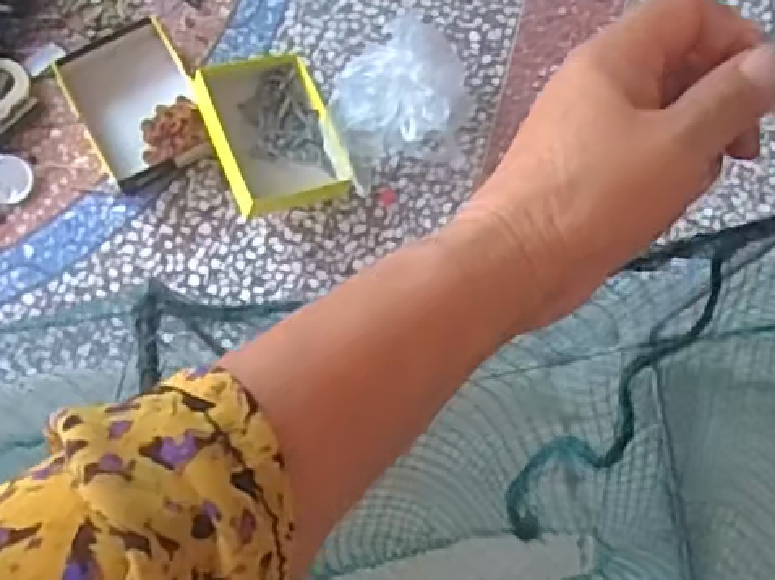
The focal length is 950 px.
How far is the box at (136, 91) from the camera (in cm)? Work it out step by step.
Edges: (103, 36), (170, 171)
True size ≈ 21.8 cm
Size in pixels = √((170 − 103)² + (171 − 36)²) = 151 px
Depth = focal length × true size / size in pixels = 950 × 21.8 / 151 = 137.2 cm
